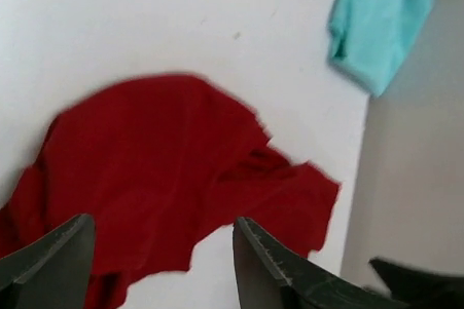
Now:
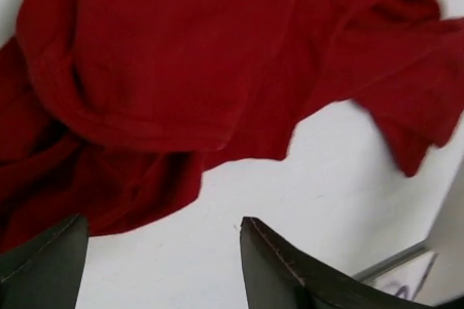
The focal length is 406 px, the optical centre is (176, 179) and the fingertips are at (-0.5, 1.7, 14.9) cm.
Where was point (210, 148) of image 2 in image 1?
[132, 268]
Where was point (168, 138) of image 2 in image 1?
[103, 264]
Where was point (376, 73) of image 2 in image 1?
[244, 207]
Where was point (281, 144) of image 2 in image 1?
[184, 260]
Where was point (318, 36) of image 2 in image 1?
[200, 187]
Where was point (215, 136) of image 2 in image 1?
[135, 259]
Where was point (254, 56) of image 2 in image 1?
[154, 208]
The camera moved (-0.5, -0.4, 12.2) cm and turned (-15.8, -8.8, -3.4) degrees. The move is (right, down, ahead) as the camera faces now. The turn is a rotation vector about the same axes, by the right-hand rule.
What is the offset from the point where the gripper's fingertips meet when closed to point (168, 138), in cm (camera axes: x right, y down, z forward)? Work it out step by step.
In image 1: (103, 264)
Lens distortion: small, but there's too little parallax to triangulate reliably
Depth by eye: about 19.1 cm
Right of the camera = (x - centre x) * depth / focal length = (168 - 176) * 19.1 / 406 = -0.4 cm
Down from the camera = (y - centre y) * depth / focal length = (138 - 179) * 19.1 / 406 = -1.9 cm
Offset = (right, down, depth) - fingertips = (-0.4, -1.9, 19.1) - (-0.5, 1.7, 14.9) = (0.1, -3.6, 4.2) cm
If I closed now, would that point be between the fingertips? no
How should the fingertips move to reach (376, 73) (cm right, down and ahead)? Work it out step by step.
In image 1: (244, 207)
Lens distortion: small
Without the rotation = (244, 207) rotated by (15.8, 8.8, 3.4) degrees = (314, 99)
Disparity in x = 314 - 376 = -62 px
Pixels from centre = 314 - 176 = 138 px
Depth = (focal length * move right - pixels from centre * move ahead) / disparity = (406 * (-0.5) - 138 * 12.2) / (-62) = (-203 - 1683.6) / (-62) = -1886.6 / (-62) = 30.4 cm
Right of the camera: about 15.1 cm
Down from the camera: about -8.0 cm
Offset = (right, down, depth) - fingertips = (15.1, -8.0, 30.4) - (-0.5, 1.7, 14.9) = (15.6, -9.7, 15.5) cm
If I closed now, would that point be between the fingertips? no
